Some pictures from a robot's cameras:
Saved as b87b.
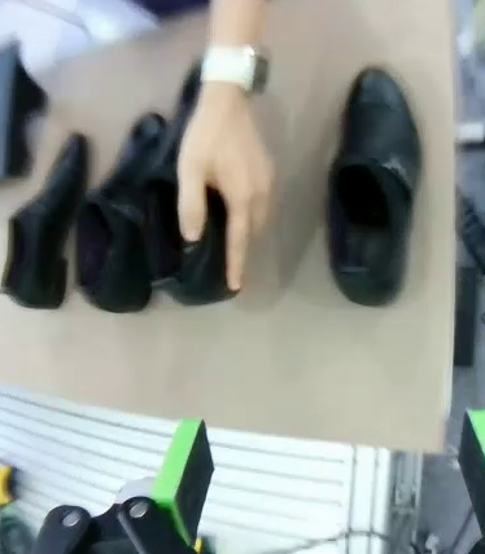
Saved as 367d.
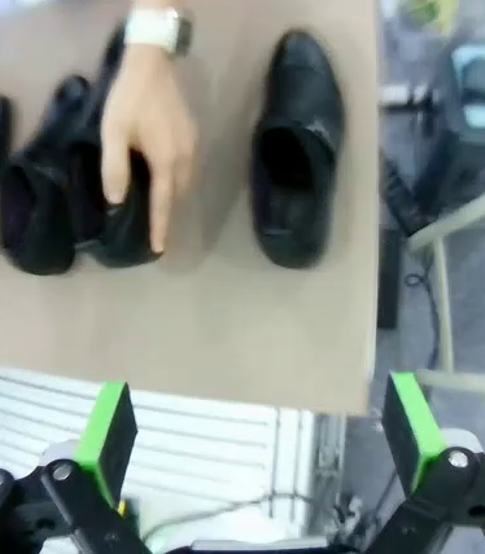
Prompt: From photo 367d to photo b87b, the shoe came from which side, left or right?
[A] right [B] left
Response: B

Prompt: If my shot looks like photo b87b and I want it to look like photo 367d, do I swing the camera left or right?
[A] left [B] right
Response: B

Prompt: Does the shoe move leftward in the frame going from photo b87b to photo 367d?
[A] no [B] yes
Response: B

